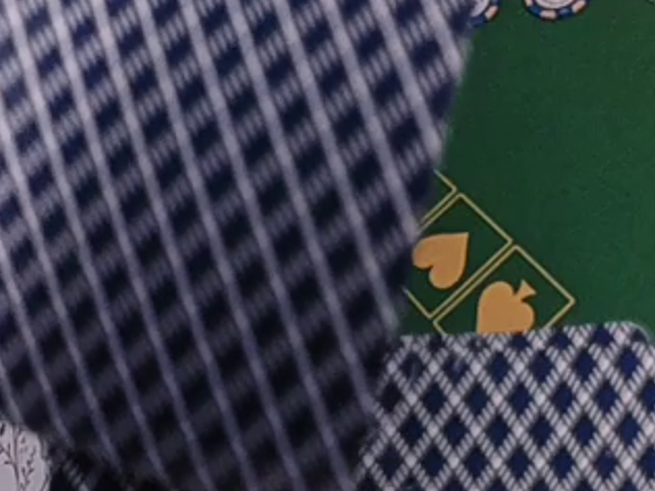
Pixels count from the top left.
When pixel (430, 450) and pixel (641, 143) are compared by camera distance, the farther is pixel (641, 143).
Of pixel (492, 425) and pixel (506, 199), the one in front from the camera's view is pixel (492, 425).
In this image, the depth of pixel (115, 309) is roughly 5.0 centimeters.
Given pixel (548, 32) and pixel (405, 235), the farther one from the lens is pixel (548, 32).
